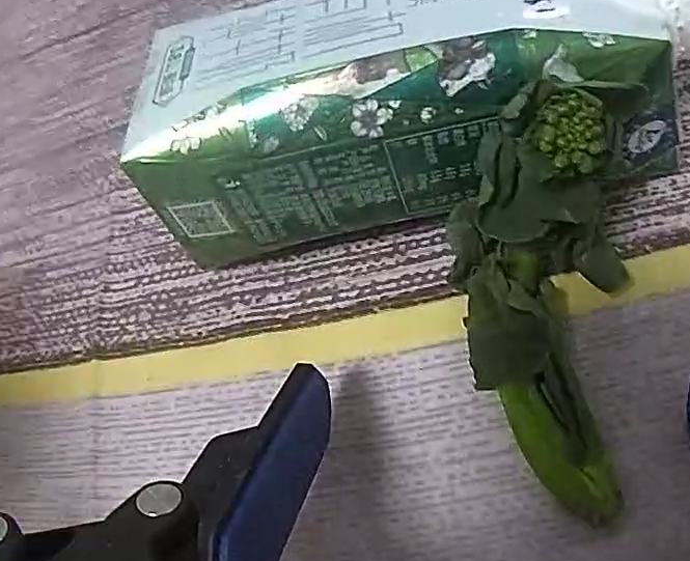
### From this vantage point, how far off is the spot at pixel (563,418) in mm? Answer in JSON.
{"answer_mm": 114}

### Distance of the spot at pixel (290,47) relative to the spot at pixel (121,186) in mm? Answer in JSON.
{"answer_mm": 94}

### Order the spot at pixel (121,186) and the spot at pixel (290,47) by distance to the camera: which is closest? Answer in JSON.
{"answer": "spot at pixel (290,47)"}

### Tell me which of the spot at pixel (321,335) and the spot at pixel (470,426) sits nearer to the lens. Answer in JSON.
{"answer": "spot at pixel (470,426)"}

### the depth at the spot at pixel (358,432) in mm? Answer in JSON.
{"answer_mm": 132}

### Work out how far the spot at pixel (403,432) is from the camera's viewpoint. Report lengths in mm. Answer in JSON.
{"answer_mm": 129}

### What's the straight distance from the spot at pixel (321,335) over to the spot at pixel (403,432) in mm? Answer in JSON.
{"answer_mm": 30}

